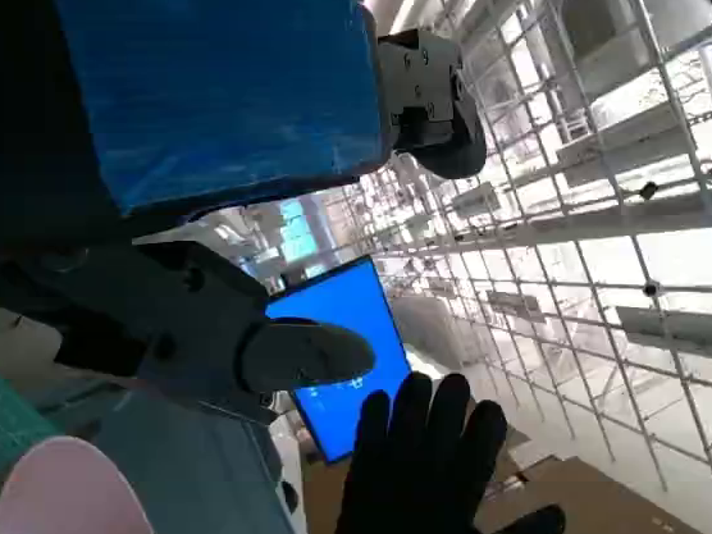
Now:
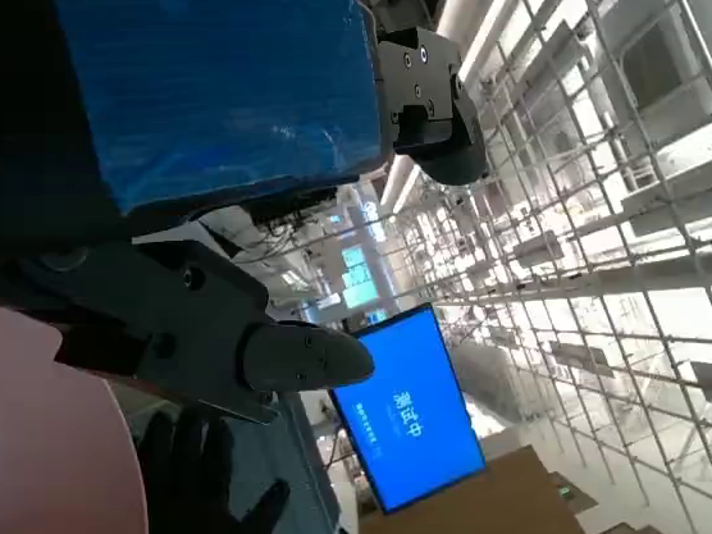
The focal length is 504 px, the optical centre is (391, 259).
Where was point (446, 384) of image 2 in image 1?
[387, 336]
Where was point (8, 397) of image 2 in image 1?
out of view
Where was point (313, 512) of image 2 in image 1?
[253, 471]
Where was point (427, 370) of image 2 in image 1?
[367, 323]
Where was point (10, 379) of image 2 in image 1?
out of view
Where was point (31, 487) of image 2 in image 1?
out of view
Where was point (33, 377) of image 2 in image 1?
out of view
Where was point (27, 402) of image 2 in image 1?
out of view
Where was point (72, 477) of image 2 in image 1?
out of view
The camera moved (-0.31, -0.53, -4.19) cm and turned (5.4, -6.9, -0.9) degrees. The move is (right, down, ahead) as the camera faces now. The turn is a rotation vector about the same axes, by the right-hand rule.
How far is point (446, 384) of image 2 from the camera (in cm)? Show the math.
In image 1: (387, 336)
Lens distortion: small
With the camera's turn undone = (387, 336) rotated by (-5.4, 6.9, 0.9) degrees = (447, 387)
Disparity in y = 387 − 384 = 3 px, too small to triangulate
Estimated depth ≈ 157.8 cm
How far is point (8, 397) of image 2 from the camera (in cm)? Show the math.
In image 1: out of view, so can't triangulate
Estimated depth ≈ 29.1 cm
